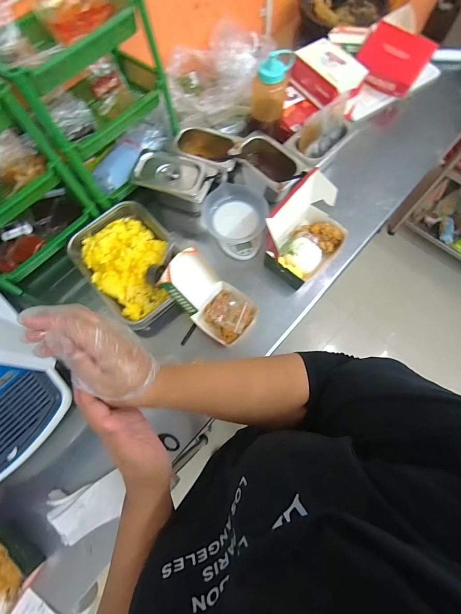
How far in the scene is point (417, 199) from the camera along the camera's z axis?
1.50 meters

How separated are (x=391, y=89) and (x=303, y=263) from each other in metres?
0.65

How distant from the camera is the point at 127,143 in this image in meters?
0.81

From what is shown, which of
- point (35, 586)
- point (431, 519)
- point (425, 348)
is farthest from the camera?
point (425, 348)

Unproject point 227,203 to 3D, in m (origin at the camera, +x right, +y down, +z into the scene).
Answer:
(-0.008, -0.260, 0.748)

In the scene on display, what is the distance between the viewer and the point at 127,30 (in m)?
0.59

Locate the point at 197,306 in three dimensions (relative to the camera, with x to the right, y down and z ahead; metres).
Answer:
(-0.070, -0.002, 0.626)

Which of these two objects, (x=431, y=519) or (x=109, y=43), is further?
(x=109, y=43)

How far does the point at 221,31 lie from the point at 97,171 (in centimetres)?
57.3

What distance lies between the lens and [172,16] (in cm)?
83.7

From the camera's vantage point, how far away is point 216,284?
668mm

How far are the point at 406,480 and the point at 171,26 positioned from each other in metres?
1.16

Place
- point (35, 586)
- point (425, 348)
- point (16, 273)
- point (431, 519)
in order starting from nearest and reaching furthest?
point (431, 519) < point (35, 586) < point (16, 273) < point (425, 348)

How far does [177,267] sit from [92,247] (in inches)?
10.50

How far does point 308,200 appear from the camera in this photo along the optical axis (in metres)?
0.71

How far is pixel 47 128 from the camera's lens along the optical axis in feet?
1.88

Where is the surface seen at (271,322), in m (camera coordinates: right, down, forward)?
(0.098, 0.038, 0.718)

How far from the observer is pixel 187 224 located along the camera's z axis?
2.661 ft

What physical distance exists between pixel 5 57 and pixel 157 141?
32.6 cm

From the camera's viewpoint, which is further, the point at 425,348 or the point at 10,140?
the point at 425,348

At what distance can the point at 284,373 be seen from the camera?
35.8 cm

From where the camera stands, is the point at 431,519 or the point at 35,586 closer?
the point at 431,519

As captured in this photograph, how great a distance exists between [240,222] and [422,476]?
64.0cm
